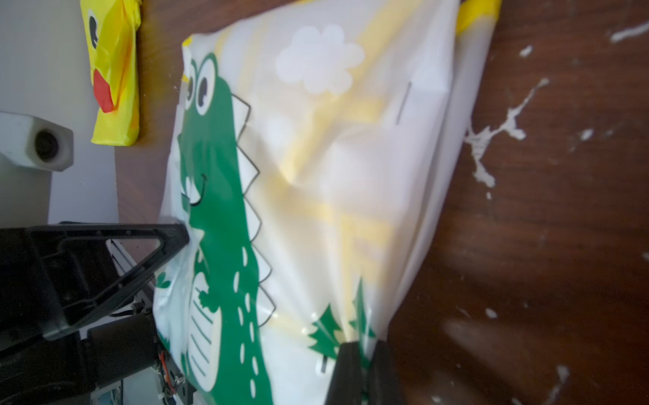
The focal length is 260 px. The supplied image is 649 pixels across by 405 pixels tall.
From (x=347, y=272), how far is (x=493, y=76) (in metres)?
0.079

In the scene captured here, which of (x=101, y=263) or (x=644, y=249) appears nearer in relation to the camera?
(x=644, y=249)

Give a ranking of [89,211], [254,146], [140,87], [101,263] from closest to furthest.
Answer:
1. [254,146]
2. [101,263]
3. [140,87]
4. [89,211]

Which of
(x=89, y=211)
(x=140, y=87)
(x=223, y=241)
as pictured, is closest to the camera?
(x=223, y=241)

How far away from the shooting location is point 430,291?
0.100m

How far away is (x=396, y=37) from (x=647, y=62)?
6.5cm

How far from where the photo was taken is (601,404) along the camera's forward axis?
0.213ft

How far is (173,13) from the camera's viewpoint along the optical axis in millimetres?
265

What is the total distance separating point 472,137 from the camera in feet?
0.290

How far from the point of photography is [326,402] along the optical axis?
2.49 inches

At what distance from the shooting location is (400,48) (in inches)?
3.12

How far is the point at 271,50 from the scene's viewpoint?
11.3cm

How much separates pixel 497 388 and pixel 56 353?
0.383 meters

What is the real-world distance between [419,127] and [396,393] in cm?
7.0

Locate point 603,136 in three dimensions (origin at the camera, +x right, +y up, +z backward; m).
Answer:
(0.078, 0.017, -0.065)

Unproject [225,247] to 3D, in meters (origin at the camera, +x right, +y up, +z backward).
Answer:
(-0.051, -0.022, -0.137)

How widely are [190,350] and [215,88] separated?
152 mm

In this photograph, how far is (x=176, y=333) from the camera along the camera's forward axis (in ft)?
0.710

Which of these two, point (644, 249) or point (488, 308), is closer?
point (644, 249)

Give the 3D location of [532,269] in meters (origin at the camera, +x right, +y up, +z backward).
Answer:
(0.067, -0.020, -0.076)

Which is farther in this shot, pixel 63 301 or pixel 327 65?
pixel 63 301

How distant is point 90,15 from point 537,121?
53.3 centimetres

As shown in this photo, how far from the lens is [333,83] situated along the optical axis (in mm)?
92
